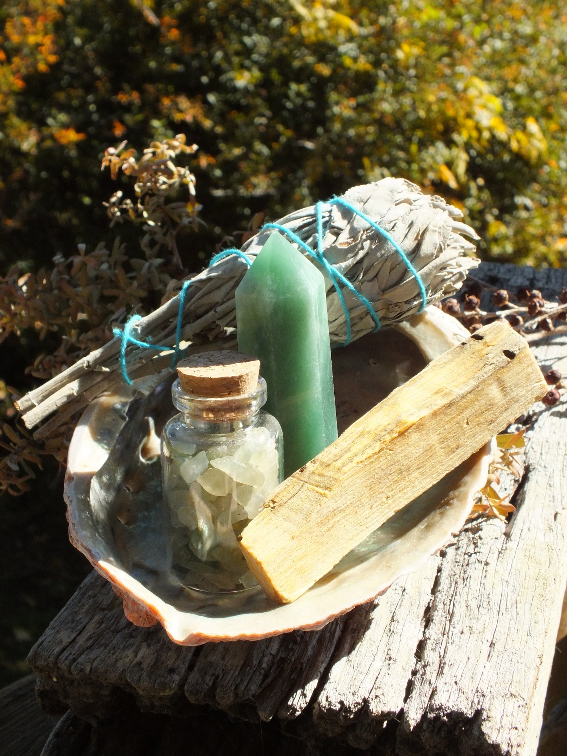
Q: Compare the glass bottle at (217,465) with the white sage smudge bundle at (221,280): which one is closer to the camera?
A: The glass bottle.
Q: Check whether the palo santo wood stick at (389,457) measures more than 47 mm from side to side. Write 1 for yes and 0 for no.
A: 0
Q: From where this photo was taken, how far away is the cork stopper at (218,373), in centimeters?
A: About 23.5 cm.
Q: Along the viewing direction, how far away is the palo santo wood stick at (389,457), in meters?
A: About 0.246 m.
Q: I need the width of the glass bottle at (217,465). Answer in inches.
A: About 1.1 in.
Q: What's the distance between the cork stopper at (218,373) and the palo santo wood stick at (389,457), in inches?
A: About 1.8 in.
